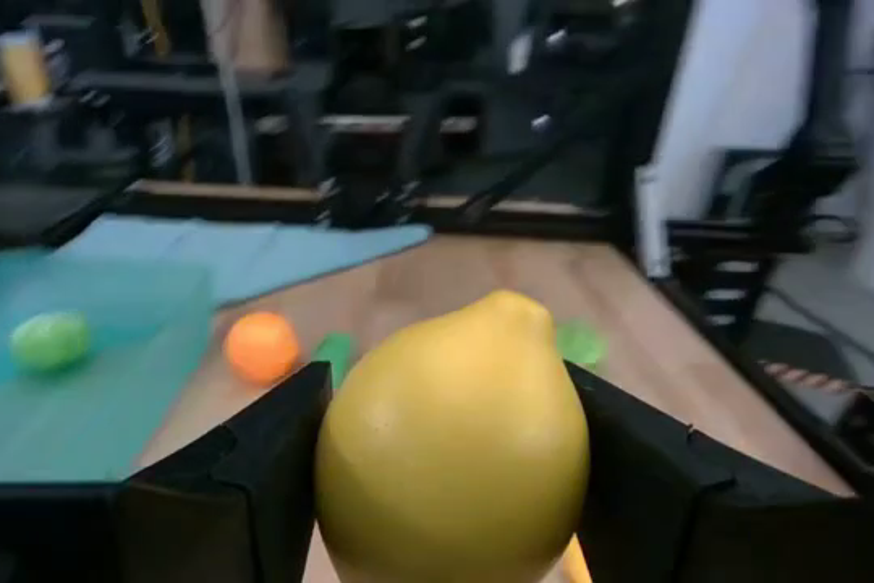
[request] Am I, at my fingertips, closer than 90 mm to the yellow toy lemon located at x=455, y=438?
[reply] Yes
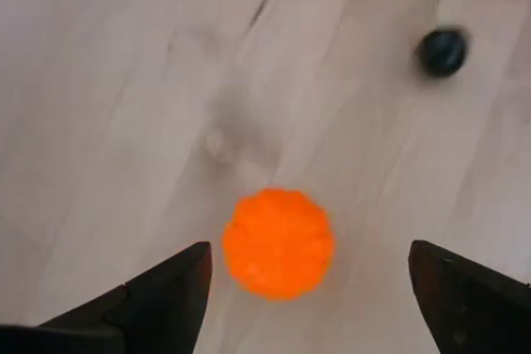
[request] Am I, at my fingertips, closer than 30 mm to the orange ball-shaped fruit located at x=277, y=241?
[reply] No
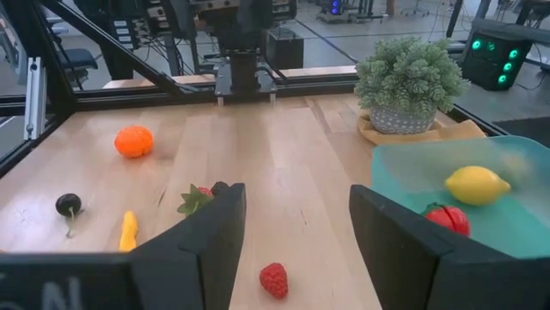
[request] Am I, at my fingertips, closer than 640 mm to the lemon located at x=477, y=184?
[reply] Yes
